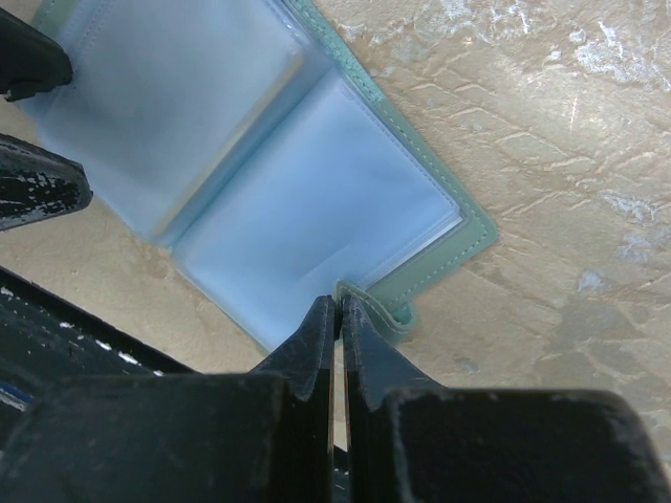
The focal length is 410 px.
> What distance is the surface at column 234, row 247 from the camera at? Roughly is fine. Don't use digits.
Sixteen centimetres.
> What distance separates the surface at column 449, row 225 from the camera? Roughly is fine. Don't use digits.
Fourteen centimetres.
> Is it the surface at column 289, row 134 or the surface at column 210, row 287 that's closer to the camera?
The surface at column 289, row 134.
> Need depth of the surface at column 231, row 223 from the camera. Roughly is fine. Don't use digits.
Fifteen centimetres.
> Could you check if the surface at column 283, row 158 is closer to the camera than 5.9 centimetres? Yes or no?
No.
> Under 20 centimetres from the camera, the surface at column 469, row 170? Yes or no?
Yes.
